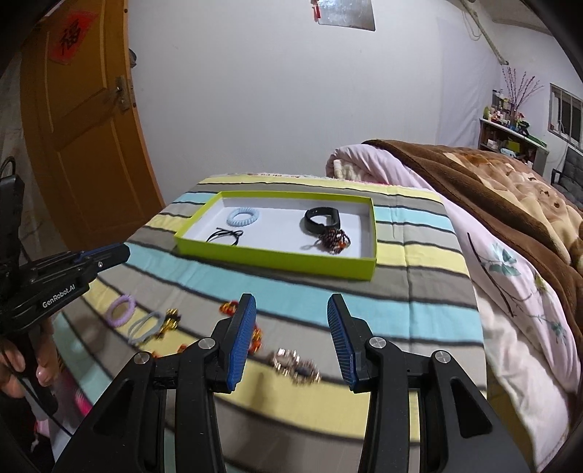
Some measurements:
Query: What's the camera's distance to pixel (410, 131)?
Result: Around 136.2 centimetres.
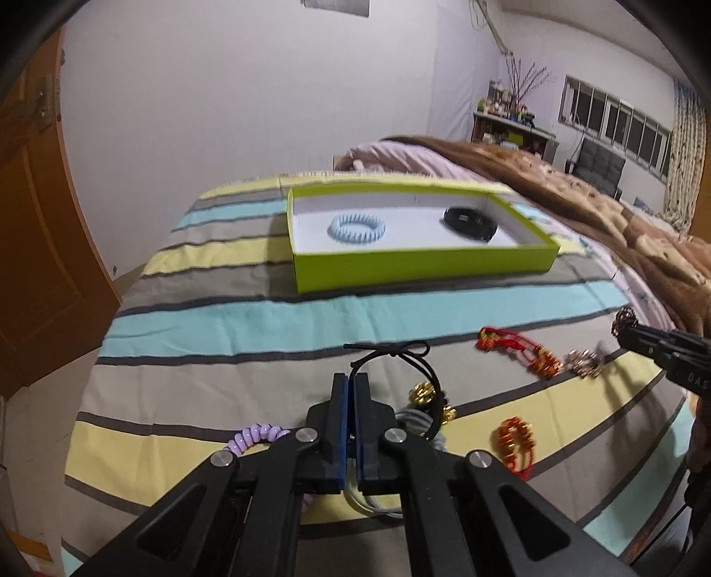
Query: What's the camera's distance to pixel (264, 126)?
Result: Around 99.1 centimetres.
